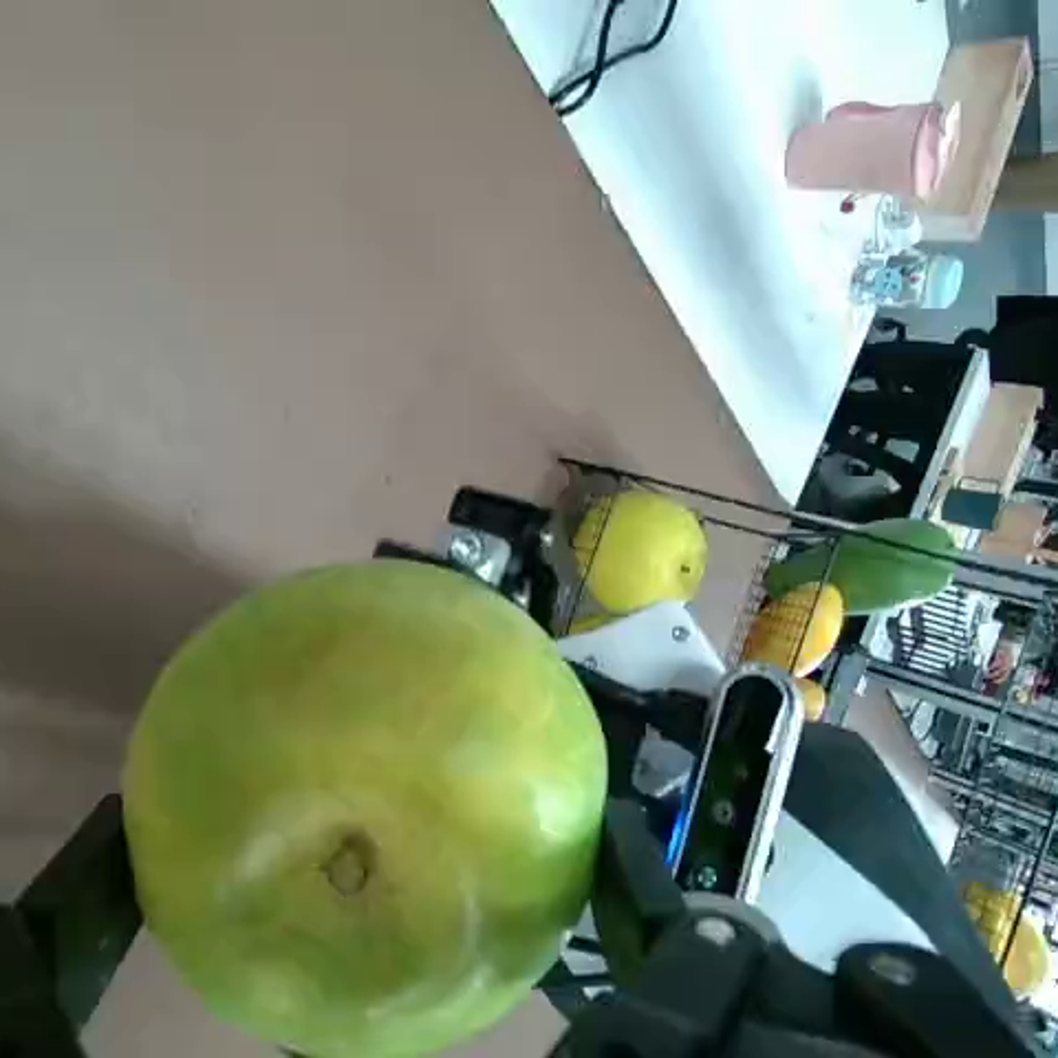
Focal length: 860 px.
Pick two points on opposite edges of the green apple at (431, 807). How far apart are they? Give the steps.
Physical size: about 7.2 cm
Opposite edges: (124, 807), (602, 807)
Apparent size = 602 - 124 = 478 px
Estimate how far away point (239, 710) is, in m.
0.120
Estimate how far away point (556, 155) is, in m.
0.663
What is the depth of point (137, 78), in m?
0.417
